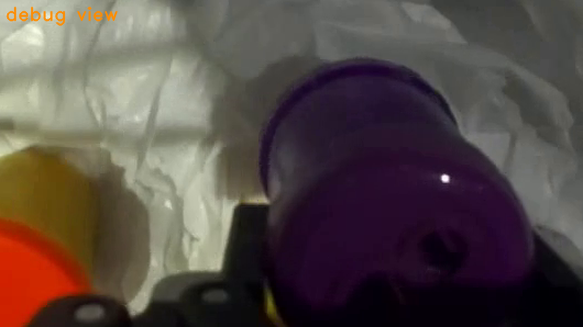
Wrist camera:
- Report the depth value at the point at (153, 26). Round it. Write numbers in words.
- Twenty centimetres.
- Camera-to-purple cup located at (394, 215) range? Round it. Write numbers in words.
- Thirteen centimetres.
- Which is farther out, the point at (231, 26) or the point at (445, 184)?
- The point at (231, 26).
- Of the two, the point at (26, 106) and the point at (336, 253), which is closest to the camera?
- The point at (336, 253).
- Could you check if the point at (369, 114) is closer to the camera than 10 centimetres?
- No.
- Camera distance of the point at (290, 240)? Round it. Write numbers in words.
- Thirteen centimetres.
